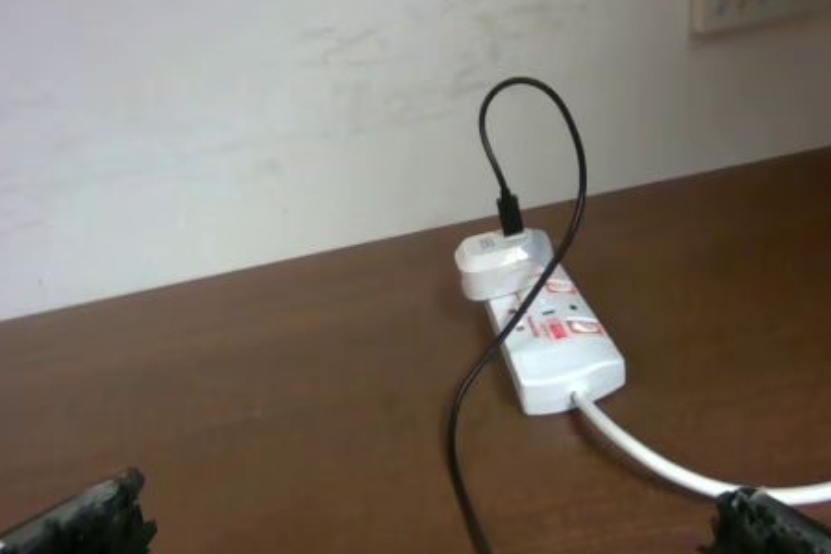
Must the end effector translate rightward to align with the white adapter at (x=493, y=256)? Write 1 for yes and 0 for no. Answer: 1
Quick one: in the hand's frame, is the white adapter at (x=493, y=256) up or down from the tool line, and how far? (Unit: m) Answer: down by 0.081 metres
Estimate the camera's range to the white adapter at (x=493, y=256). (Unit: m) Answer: ~0.423 metres
